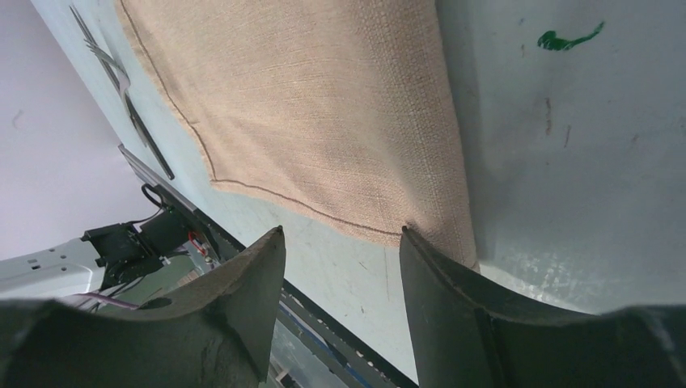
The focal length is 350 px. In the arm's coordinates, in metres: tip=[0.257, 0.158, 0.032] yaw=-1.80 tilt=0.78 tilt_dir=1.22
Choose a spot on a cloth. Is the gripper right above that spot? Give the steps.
Cloth: at (301, 82)
Spot straight below the gripper: (372, 209)
Error right in the image ~ -0.043 m
Error up in the image ~ 0.047 m
Image right, in the arm's axes = (cos(yaw), sin(yaw)) = (cos(-1.80), sin(-1.80)) = (-0.227, -0.974)
Image up, in the arm's axes = (-sin(yaw), cos(yaw)) = (0.974, -0.227)
Move = error right * image right + error up * image up = -0.043 * (-0.227, -0.974) + 0.047 * (0.974, -0.227) = (0.056, 0.031) m
Target = tip + move = (0.257, 0.158) + (0.056, 0.031) = (0.313, 0.189) m
Distance to move = sqrt(0.056**2 + 0.031**2) = 0.064 m
Lined up (within 0.02 m)? 0.064 >= 0.02, so no
